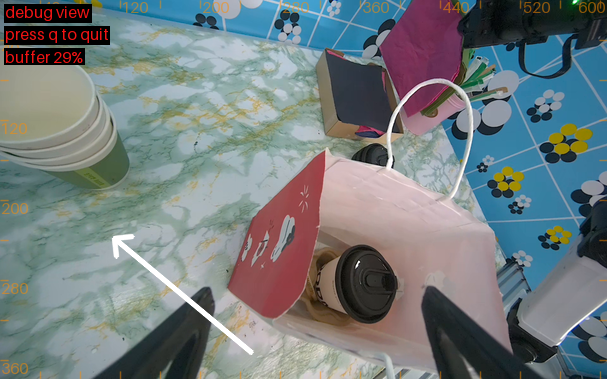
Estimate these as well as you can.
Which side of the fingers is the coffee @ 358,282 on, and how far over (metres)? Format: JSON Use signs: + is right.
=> {"right_m": 0.055}
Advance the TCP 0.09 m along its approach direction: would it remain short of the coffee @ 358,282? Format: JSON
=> {"result": true}
